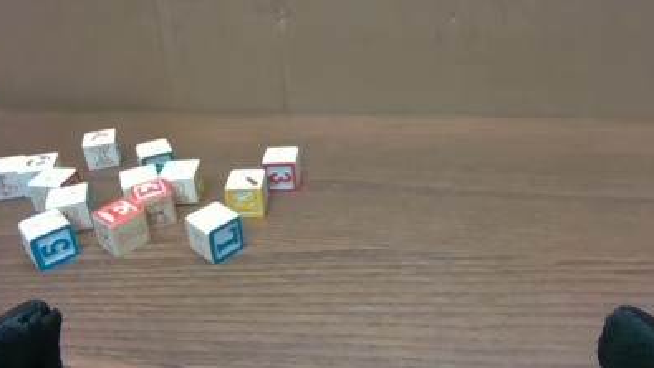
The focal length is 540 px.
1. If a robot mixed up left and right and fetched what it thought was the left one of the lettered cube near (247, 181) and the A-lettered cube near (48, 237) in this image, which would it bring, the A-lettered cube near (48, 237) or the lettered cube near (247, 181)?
The lettered cube
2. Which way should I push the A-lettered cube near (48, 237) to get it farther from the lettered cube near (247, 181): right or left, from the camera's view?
Left
